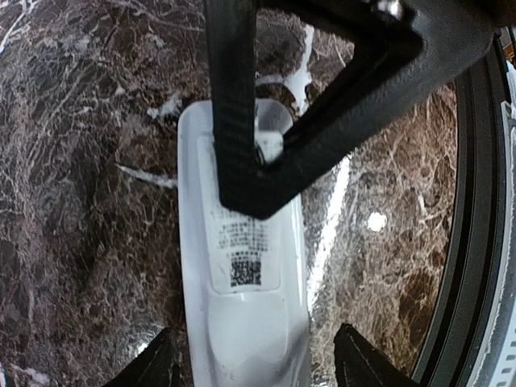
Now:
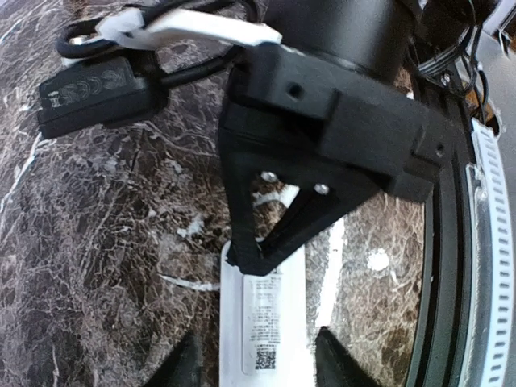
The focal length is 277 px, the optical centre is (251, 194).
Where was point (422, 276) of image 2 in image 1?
[453, 211]
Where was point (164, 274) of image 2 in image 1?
[122, 164]
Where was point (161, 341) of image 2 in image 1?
[109, 254]
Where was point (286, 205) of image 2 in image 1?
[292, 91]
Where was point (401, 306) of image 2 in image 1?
[427, 244]
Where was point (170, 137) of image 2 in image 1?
[156, 13]
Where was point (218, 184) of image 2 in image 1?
[206, 60]
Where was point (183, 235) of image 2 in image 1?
[153, 116]
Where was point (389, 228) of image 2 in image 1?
[419, 143]
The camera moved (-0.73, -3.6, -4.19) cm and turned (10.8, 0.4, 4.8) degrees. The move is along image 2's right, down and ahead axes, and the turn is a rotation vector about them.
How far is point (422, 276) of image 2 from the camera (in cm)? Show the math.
In image 1: (453, 211)
Lens distortion: too large to triangulate
Depth ≈ 17.3 cm
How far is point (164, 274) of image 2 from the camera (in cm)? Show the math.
In image 1: (122, 164)
Lens distortion: too large to triangulate
Depth ≈ 16.2 cm
